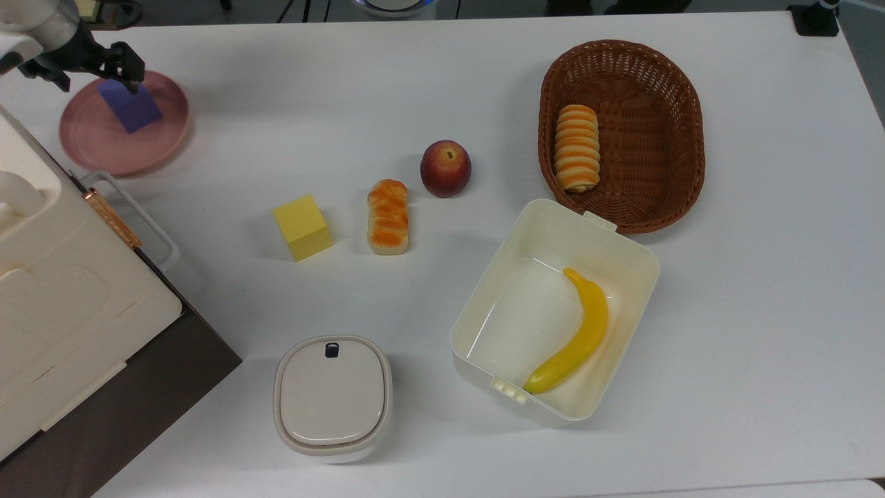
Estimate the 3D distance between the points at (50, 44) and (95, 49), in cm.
7.8
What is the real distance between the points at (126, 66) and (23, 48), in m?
0.133
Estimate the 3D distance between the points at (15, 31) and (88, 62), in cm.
13.1
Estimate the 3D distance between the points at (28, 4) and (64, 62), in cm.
11.4
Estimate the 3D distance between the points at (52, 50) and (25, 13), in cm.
7.8
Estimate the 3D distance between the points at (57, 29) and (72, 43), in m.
0.041
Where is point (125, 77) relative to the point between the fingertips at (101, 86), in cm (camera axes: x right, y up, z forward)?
5.8, -0.1, -4.6
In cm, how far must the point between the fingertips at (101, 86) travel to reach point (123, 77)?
7.4
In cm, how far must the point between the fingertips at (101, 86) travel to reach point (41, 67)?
7.4
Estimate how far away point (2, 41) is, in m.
0.664
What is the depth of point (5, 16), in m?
0.636
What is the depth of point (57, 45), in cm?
70.2
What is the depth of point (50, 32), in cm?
67.9
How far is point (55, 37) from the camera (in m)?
0.690
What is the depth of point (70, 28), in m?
0.700
